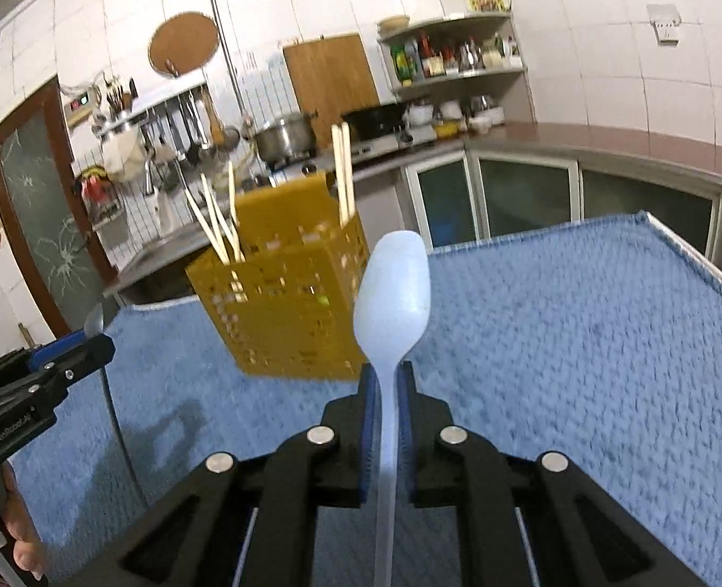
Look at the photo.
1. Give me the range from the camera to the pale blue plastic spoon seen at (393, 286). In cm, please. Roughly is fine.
around 14 centimetres
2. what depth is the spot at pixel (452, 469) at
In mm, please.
around 68 millimetres
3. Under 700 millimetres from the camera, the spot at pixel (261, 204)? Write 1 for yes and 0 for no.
1
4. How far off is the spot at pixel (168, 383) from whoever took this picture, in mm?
around 349 millimetres
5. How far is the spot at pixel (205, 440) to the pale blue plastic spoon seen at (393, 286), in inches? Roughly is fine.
around 10 inches
